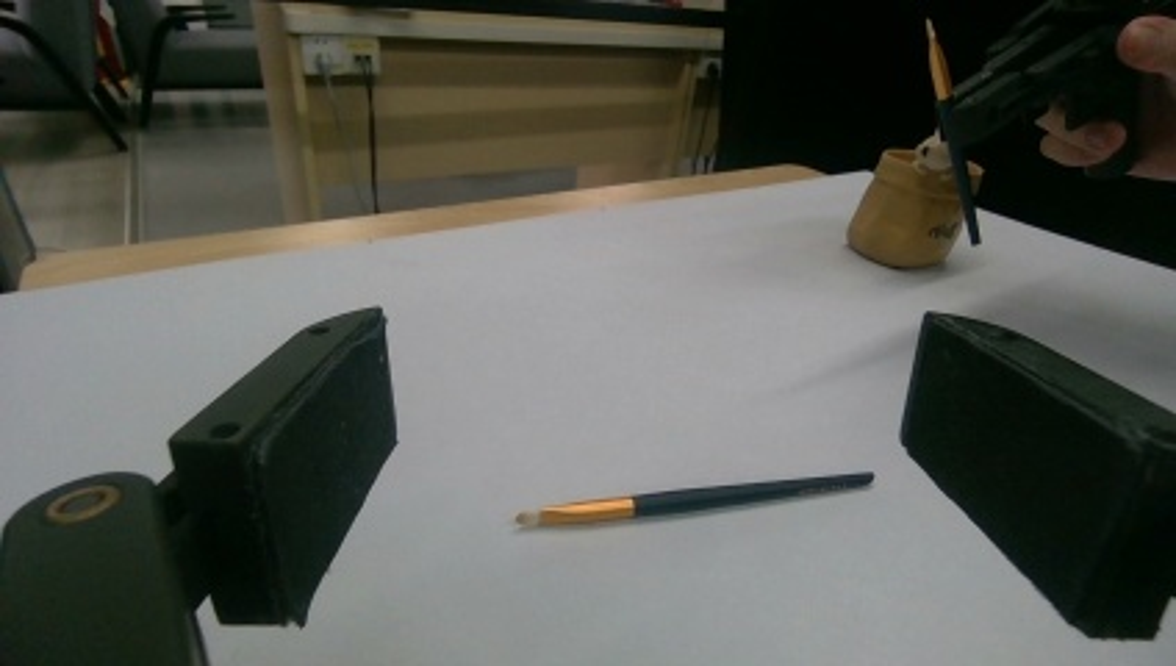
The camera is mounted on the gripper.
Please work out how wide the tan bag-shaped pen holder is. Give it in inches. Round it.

It's about 3 in across.

